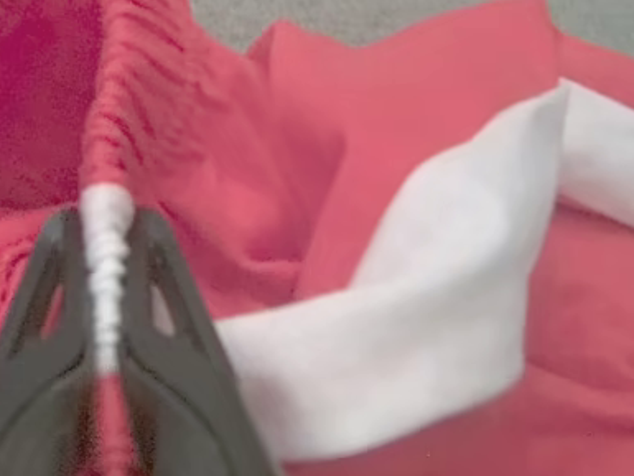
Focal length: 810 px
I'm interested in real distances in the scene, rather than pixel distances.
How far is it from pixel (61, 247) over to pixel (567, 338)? About 11.5 cm
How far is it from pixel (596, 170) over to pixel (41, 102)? About 14.1 cm
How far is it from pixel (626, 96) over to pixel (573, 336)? About 9.2 cm
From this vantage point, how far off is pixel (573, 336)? About 17.5 cm
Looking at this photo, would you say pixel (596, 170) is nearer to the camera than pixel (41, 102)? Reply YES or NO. NO
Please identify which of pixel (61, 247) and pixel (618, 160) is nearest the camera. Pixel (61, 247)
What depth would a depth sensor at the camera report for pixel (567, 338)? About 17.5 cm
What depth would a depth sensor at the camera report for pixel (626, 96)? About 23.9 cm
